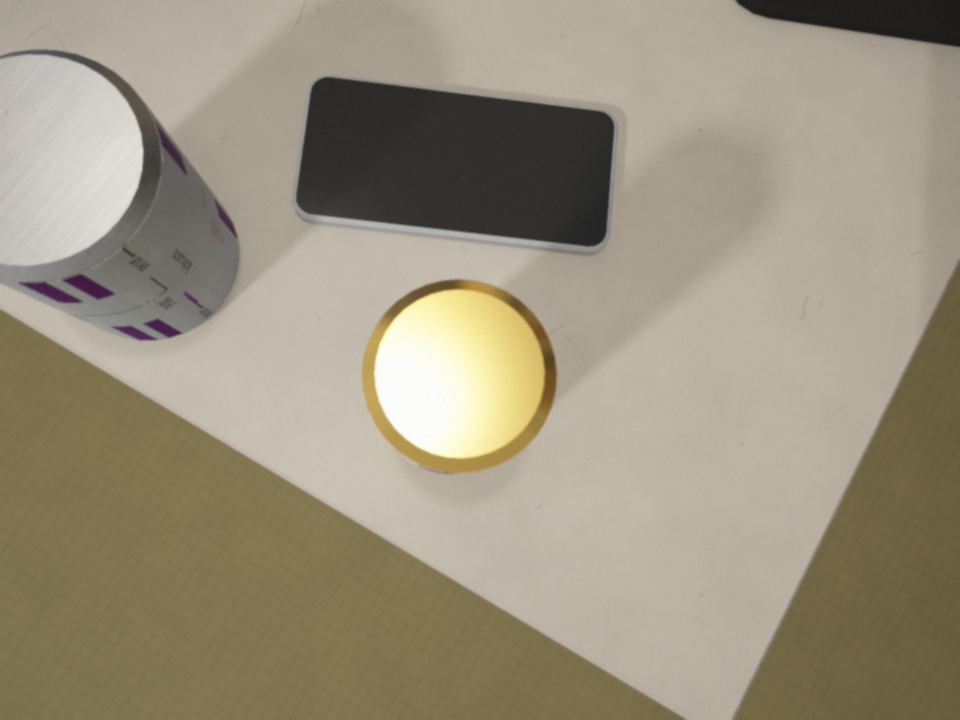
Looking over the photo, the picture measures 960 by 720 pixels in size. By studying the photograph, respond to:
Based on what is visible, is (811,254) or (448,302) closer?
(448,302)

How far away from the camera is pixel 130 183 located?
0.236m

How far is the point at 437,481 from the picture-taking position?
0.338m

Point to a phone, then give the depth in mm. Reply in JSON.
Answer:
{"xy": [456, 165], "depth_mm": 351}

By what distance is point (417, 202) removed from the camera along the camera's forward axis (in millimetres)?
347

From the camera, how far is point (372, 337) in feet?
0.700

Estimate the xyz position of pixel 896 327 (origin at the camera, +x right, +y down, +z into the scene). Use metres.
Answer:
(0.191, -0.015, 0.362)

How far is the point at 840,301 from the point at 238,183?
277 millimetres

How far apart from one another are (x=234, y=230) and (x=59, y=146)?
0.348 ft

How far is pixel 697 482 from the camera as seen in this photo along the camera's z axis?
0.345 m

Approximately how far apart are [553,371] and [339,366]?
0.151 meters

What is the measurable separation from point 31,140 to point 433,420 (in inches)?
5.87

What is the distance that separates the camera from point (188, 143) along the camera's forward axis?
352 mm

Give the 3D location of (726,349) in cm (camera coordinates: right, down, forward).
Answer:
(11.1, -0.5, 35.5)

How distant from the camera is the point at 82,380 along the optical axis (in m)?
0.961

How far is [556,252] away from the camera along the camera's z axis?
0.356 metres

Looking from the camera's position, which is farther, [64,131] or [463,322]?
[64,131]

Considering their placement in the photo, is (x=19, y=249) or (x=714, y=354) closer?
(x=19, y=249)
